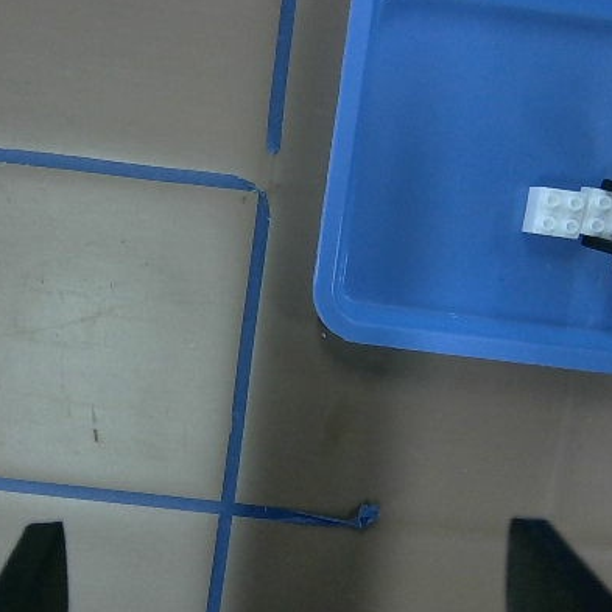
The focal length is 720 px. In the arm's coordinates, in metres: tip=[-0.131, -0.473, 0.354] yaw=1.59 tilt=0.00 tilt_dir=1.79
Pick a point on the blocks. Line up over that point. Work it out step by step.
Blocks: pixel (578, 212)
Where the gripper would land: (251, 296)
Gap right in the image ≈ 0.224 m
Gap up in the image ≈ 0.058 m
Image right, in the arm's axes = (cos(yaw), sin(yaw)) = (cos(1.59), sin(1.59)) = (-0.019, 1.000)
Image up, in the arm's axes = (-sin(yaw), cos(yaw)) = (-1.000, -0.019)
Move = gap right × image right + gap up × image up = 0.224 × (-0.019, 1.000) + 0.058 × (-1.000, -0.019) = (-0.062, 0.223) m
New position = tip + move = (-0.131, -0.473) + (-0.062, 0.223) = (-0.193, -0.250) m
Distance to move = √((-0.062)² + 0.223²) = 0.231 m
Already lined up (within 0.02 m)? 0.231 ≥ 0.02, so no
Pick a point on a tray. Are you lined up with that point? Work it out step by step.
Tray: pixel (435, 128)
Where the gripper would land: (251, 296)
Gap right in the image ≈ 0.130 m
Gap up in the image ≈ 0.118 m
Image right, in the arm's axes = (cos(yaw), sin(yaw)) = (cos(1.59), sin(1.59)) = (-0.019, 1.000)
Image up, in the arm's axes = (-sin(yaw), cos(yaw)) = (-1.000, -0.019)
Move = gap right × image right + gap up × image up = 0.130 × (-0.019, 1.000) + 0.118 × (-1.000, -0.019) = (-0.120, 0.128) m
New position = tip + move = (-0.131, -0.473) + (-0.120, 0.128) = (-0.251, -0.345) m
Distance to move = √((-0.120)² + 0.128²) = 0.175 m
Lined up (within 0.02 m)? 0.175 ≥ 0.02, so no
